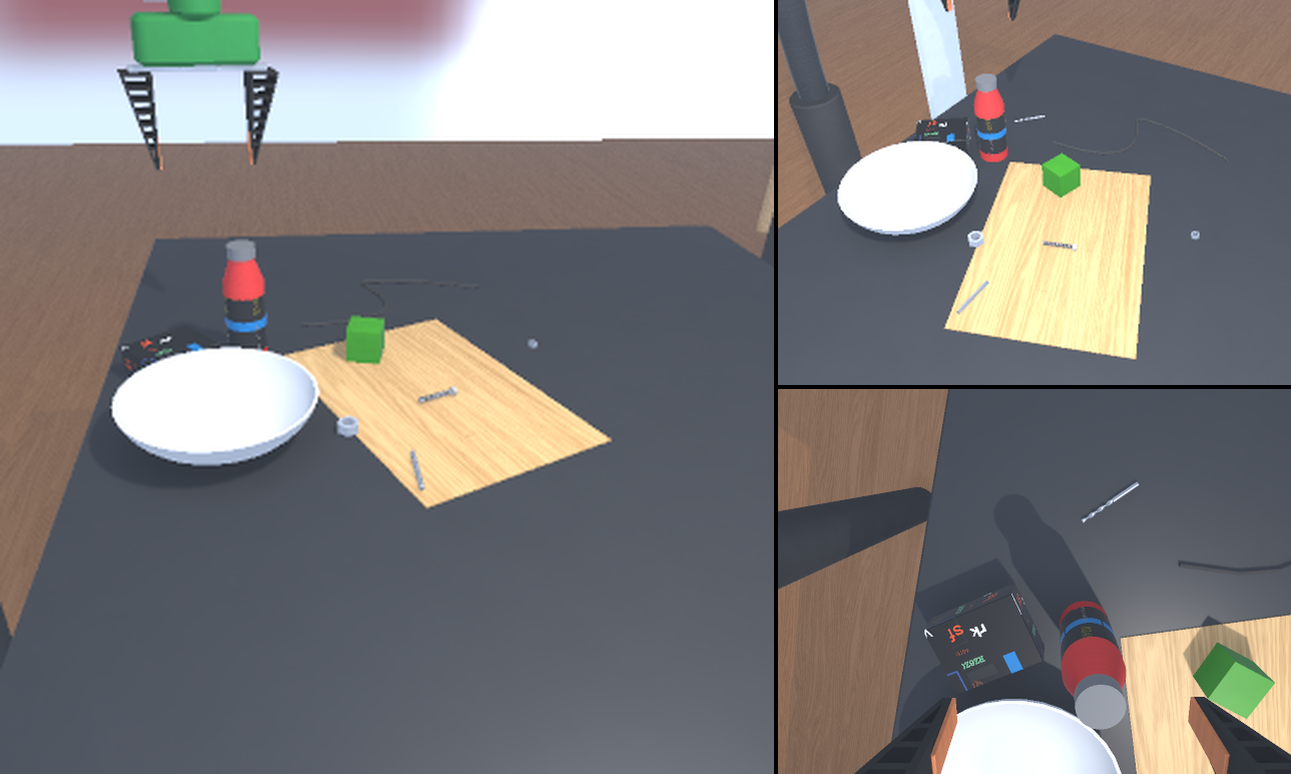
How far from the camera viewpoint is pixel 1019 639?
34.9cm

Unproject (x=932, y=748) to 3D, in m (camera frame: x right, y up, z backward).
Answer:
(-0.033, -0.054, -0.137)

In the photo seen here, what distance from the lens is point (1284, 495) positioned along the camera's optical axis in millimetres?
342

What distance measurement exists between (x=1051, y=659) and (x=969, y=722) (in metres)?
0.097

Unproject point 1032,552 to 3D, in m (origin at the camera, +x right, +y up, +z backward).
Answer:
(-0.002, 0.025, -0.363)

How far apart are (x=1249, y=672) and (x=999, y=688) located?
216mm

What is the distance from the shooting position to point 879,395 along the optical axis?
102.3 centimetres

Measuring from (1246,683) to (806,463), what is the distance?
111.6cm

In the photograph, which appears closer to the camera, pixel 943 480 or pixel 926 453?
pixel 943 480

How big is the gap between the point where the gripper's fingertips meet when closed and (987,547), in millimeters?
218

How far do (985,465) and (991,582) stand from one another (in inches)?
3.92

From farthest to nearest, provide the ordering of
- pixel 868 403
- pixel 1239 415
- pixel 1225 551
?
pixel 868 403
pixel 1225 551
pixel 1239 415

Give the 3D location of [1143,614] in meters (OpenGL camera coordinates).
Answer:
(0.097, -0.029, -0.373)

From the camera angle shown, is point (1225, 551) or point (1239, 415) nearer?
point (1239, 415)

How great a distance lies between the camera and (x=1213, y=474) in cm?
33.9

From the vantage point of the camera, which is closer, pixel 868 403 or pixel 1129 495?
pixel 1129 495

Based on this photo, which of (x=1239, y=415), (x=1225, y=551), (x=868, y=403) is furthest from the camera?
(x=868, y=403)

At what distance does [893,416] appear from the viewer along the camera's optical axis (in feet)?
3.395

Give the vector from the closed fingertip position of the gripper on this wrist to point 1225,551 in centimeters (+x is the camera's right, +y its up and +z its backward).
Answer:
(14.6, 7.6, -18.8)

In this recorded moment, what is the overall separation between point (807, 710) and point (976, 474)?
3.997 feet

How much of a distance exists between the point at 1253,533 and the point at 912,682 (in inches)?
13.03

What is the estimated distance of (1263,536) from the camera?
13.81 inches

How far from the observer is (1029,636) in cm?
34.8

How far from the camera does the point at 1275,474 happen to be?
1.107 feet

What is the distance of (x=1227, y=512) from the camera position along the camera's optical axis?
34.7 cm

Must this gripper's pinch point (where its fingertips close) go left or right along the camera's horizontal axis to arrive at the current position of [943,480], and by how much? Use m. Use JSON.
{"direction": "left", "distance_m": 0.090}
